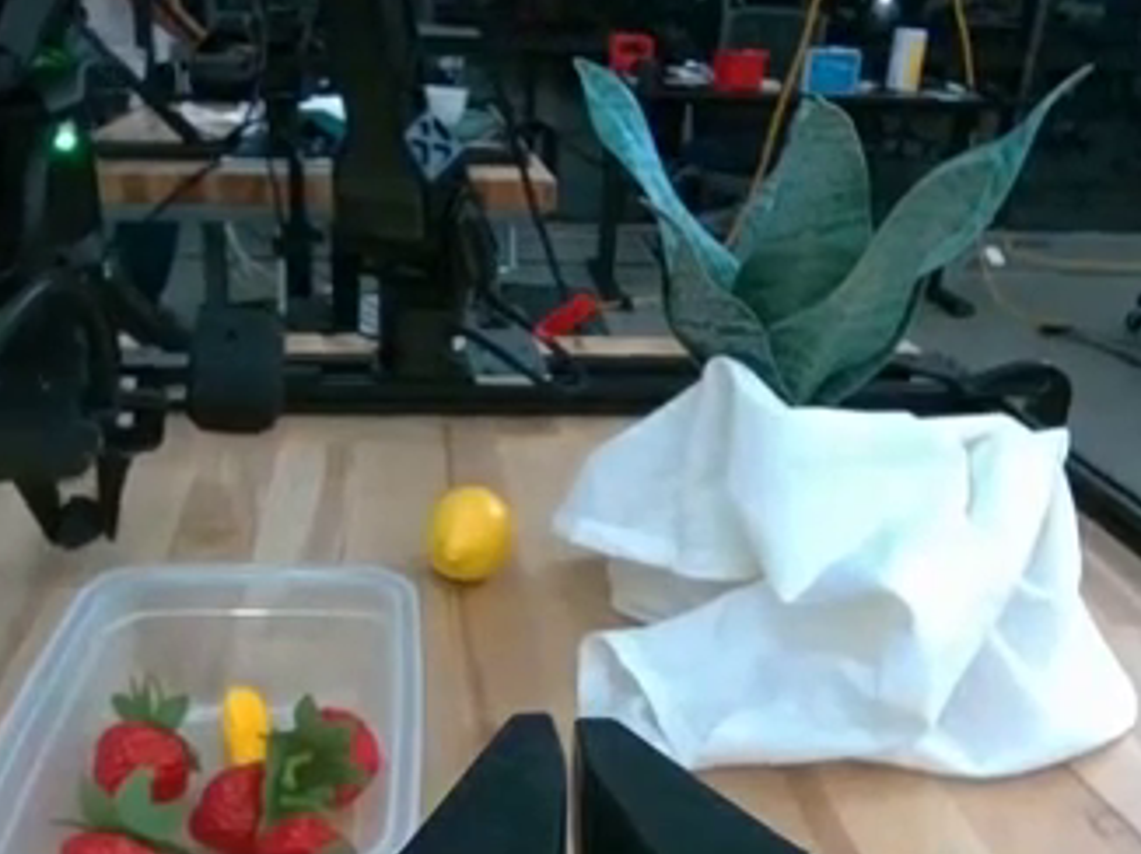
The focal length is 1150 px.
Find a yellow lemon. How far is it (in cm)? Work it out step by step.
Location: (470, 526)
Opposite edges: (470, 488), (470, 582)
Size in the image = 582 - 488 = 94 px
Physical size ≈ 4.3 cm
Distance from the camera = focal length * physical size / size in the image = 1150 * 4.3 / 94 = 52.6 cm
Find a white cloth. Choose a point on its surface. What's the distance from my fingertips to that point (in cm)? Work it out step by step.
Where the fingertips would meet: pixel (596, 766), depth ≈ 10.9 cm
White cloth: pixel (834, 544), depth ≈ 41.2 cm
Ahead = object depth - fingertip depth = 41.2 - 10.9 = 30.3 cm
Right of the fingertips ≈ 11.5 cm
Down from the fingertips ≈ -2.8 cm
Distance = sqrt(ahead^2 + right^2 + down^2) = sqrt(30.3^2 + 11.5^2 + (-2.8)^2) = 32.5 cm
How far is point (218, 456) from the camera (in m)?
0.66
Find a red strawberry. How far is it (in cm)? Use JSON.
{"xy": [229, 806], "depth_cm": 33.1}
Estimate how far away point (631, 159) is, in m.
0.45
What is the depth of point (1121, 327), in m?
3.94
